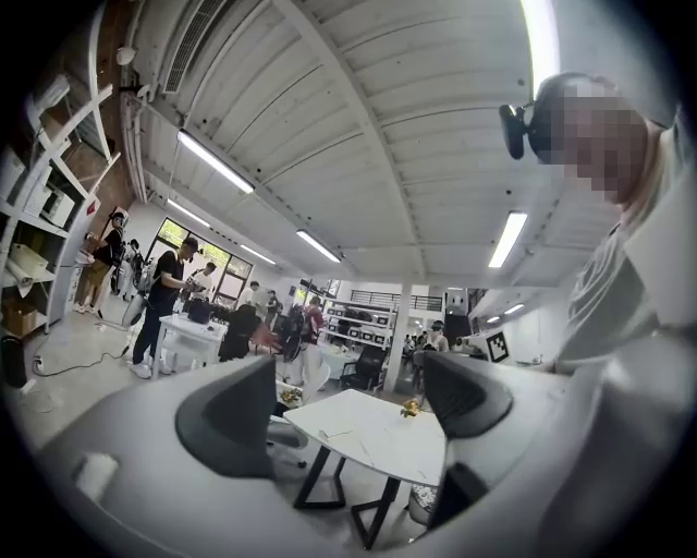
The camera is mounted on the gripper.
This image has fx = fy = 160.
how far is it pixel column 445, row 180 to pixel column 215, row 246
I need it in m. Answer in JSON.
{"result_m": 6.07}
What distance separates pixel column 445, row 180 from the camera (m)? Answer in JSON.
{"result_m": 1.55}
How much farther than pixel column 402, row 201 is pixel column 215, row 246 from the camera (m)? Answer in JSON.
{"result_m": 2.46}
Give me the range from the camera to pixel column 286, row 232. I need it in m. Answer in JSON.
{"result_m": 3.60}
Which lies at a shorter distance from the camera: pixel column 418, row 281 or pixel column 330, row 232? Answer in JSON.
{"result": "pixel column 330, row 232"}
